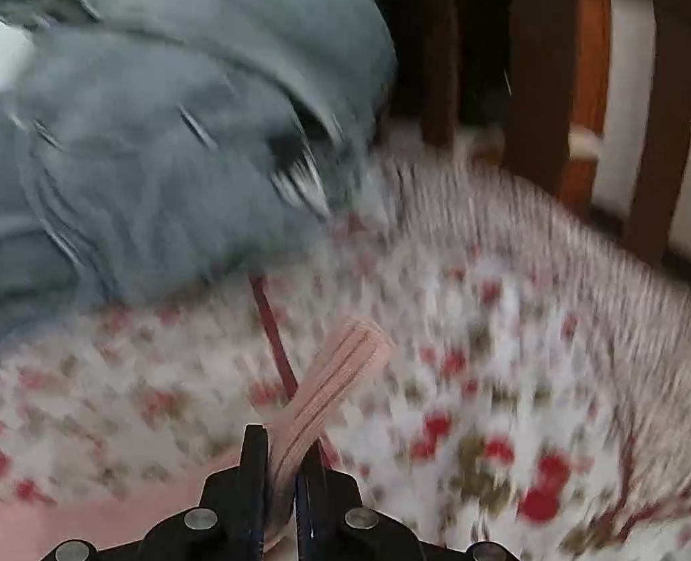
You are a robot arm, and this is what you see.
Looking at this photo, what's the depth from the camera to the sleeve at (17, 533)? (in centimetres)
13.4 centimetres
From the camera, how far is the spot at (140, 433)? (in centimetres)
20.5 centimetres
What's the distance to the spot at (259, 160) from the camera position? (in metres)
0.255 metres
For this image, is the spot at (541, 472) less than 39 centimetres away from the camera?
Yes
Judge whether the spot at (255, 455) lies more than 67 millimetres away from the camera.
Yes
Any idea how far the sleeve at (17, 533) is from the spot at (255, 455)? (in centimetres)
17.5 centimetres
